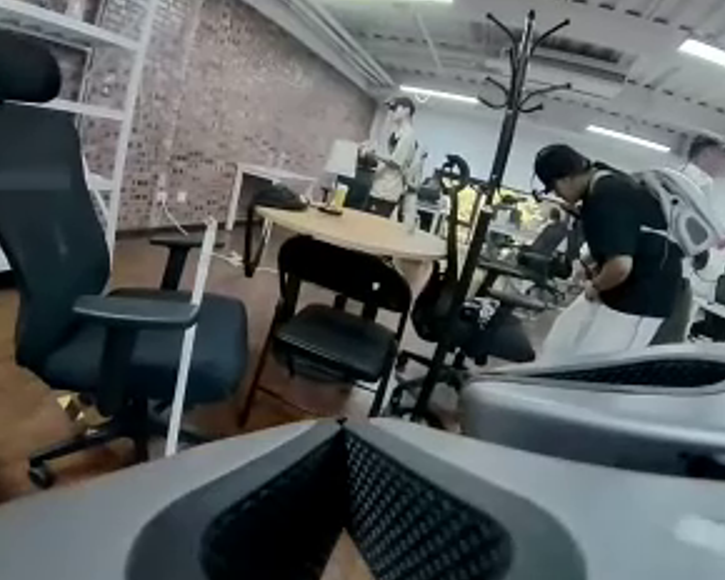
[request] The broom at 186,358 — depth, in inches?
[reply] ~29.8 in
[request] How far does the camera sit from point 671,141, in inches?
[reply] ~172.6 in
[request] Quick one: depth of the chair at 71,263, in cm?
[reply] ~81.9 cm
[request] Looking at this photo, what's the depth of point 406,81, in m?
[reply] ~5.290 m
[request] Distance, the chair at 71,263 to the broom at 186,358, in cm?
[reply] ~43.4 cm
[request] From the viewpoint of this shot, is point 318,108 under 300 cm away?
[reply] Nope
